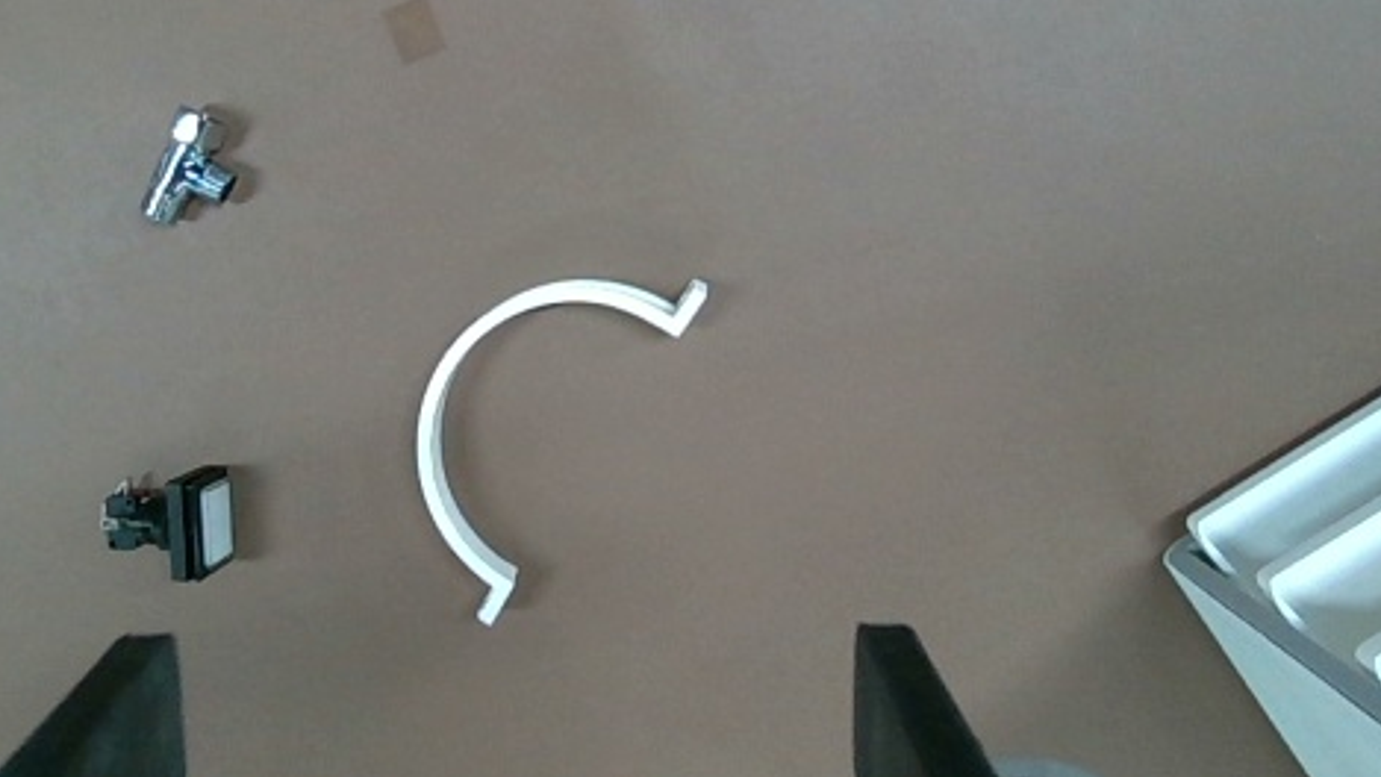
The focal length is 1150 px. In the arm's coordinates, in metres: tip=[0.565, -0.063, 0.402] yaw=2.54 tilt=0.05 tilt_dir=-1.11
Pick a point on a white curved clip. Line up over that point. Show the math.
White curved clip: pixel (628, 298)
Where the gripper would land: (614, 299)
Gap right in the picture: about 0.007 m
Gap up in the picture: about 0.001 m
Picture right, in the arm's axes = (cos(yaw), sin(yaw)) = (cos(2.54), sin(2.54)) = (-0.824, 0.566)
Picture up, in the arm's axes = (-sin(yaw), cos(yaw)) = (-0.566, -0.824)
Move = gap right * picture right + gap up * picture up = 0.007 * (-0.824, 0.566) + 0.001 * (-0.566, -0.824) = (-0.006, 0.003) m
Goal = tip + move = (0.565, -0.063) + (-0.006, 0.003) = (0.559, -0.060) m
Length of the move = sqrt((-0.006)^2 + 0.003^2) = 0.007 m
Lined up already (within 0.02 m)? 0.007 < 0.02, so yes
